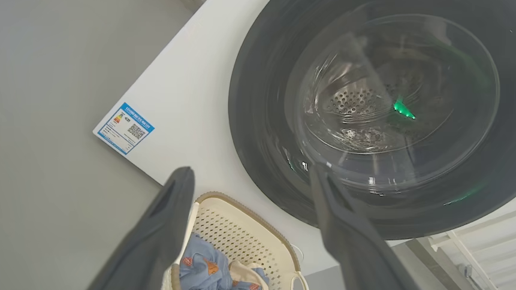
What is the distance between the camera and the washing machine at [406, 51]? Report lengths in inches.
Looks like 16.4 in.
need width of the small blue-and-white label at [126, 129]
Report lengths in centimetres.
I'd say 6.6 cm.
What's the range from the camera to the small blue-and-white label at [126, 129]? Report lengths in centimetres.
Somewhere near 52.6 cm.
